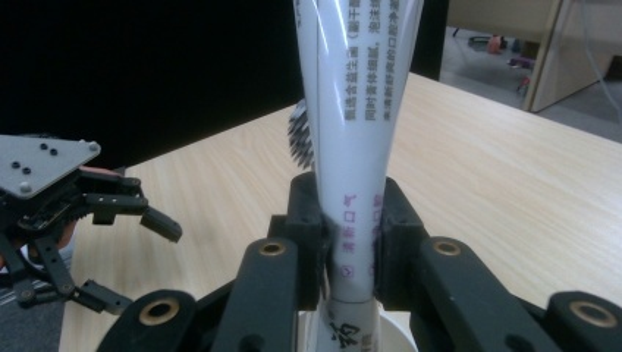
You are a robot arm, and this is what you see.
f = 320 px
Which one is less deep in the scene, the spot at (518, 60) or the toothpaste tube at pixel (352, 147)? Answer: The toothpaste tube at pixel (352, 147)
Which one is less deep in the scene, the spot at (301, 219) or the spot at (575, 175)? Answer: The spot at (301, 219)
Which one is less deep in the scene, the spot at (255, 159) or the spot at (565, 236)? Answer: The spot at (565, 236)
